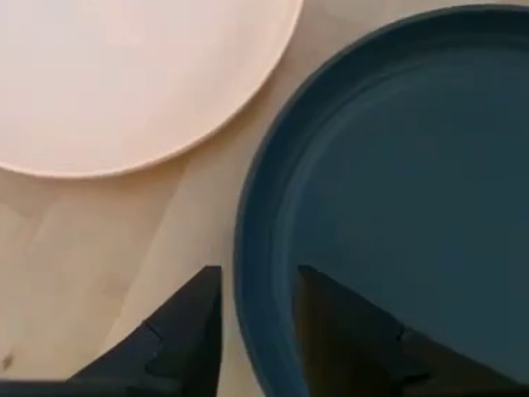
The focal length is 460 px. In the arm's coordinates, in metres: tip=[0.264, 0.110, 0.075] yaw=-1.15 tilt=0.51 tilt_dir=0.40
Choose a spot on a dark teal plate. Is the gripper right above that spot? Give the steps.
Dark teal plate: pixel (457, 179)
Spot straight below the gripper: (244, 293)
Error right in the picture ≈ 0.088 m
Error up in the picture ≈ 0.045 m
Picture right, in the arm's axes = (cos(yaw), sin(yaw)) = (cos(-1.15), sin(-1.15)) = (0.408, -0.913)
Picture up, in the arm's axes = (-sin(yaw), cos(yaw)) = (0.913, 0.408)
Move = error right * picture right + error up * picture up = 0.088 * (0.408, -0.913) + 0.045 * (0.913, 0.408) = (0.077, -0.062) m
Target = tip + move = (0.264, 0.110) + (0.077, -0.062) = (0.341, 0.048) m
Length of the move = sqrt(0.077^2 + (-0.062)^2) = 0.099 m
Lined up (within 0.02 m)? 0.099 >= 0.02, so no
